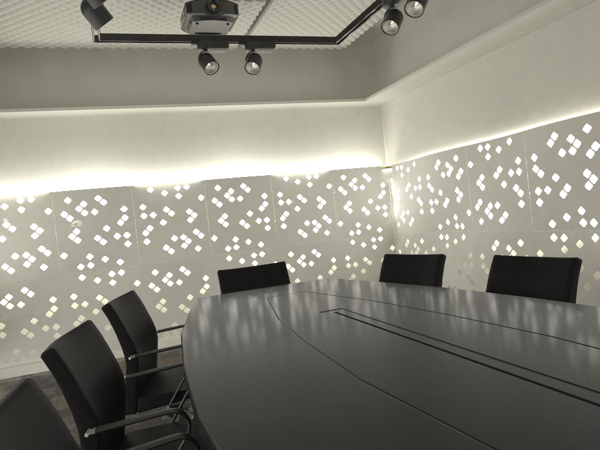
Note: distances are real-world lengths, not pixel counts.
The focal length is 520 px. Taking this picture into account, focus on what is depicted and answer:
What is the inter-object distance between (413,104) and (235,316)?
127 inches

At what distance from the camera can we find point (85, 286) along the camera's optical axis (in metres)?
4.13

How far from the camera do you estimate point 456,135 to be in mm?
4111

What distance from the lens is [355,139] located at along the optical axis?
16.7ft

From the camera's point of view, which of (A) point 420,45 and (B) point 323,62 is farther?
(B) point 323,62

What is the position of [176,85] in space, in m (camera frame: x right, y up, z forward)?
(-1.08, 1.21, 4.53)

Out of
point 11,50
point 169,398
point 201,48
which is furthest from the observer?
point 11,50

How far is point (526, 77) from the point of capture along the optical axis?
11.1 feet

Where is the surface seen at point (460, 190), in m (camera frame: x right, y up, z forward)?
(1.25, 0.27, 4.03)

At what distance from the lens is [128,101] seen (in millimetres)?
4392

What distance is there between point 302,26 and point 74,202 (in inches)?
89.2

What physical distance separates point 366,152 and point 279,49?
1.29m

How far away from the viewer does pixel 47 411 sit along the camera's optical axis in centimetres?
102

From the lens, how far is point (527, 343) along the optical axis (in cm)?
125

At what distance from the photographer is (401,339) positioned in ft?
4.65

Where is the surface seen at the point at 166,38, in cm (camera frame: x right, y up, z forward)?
(-74, 104, 289)

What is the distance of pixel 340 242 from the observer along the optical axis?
487cm

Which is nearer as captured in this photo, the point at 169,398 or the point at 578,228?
the point at 169,398

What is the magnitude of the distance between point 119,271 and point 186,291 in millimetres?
578

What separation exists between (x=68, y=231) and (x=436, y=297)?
3166 mm

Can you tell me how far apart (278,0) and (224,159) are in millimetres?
1555

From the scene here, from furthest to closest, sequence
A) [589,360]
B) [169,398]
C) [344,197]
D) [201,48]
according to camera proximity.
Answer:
[344,197] > [201,48] > [169,398] > [589,360]

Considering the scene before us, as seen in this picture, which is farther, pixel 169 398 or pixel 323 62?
pixel 323 62
